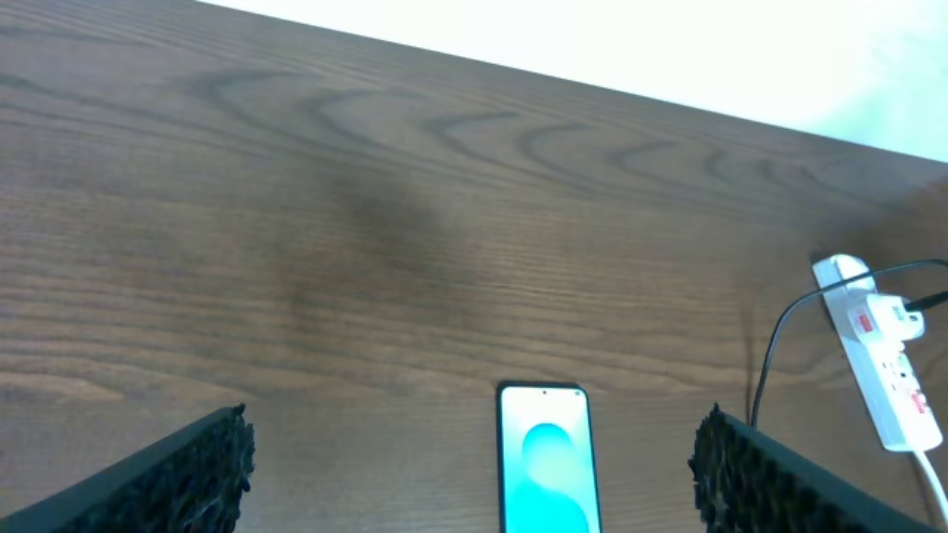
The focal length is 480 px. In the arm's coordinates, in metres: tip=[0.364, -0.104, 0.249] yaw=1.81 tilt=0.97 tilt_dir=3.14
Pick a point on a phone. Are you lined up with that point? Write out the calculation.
Phone: at (544, 422)
Going straight down, the gripper lands at: (342, 487)
Offset right in the image ≈ 0.143 m
Offset up in the image ≈ 0.049 m
Image right, in the arm's axes = (cos(yaw), sin(yaw)) = (cos(1.81), sin(1.81)) = (-0.237, 0.972)
Image up, in the arm's axes = (-sin(yaw), cos(yaw)) = (-0.972, -0.237)
Move = offset right * image right + offset up * image up = 0.143 * (-0.237, 0.972) + 0.049 * (-0.972, -0.237) = (-0.082, 0.127) m
Target = tip + move = (0.364, -0.104) + (-0.082, 0.127) = (0.282, 0.023) m
Distance to move = sqrt((-0.082)^2 + 0.127^2) = 0.151 m
Lined up (within 0.02 m)? 0.151 >= 0.02, so no
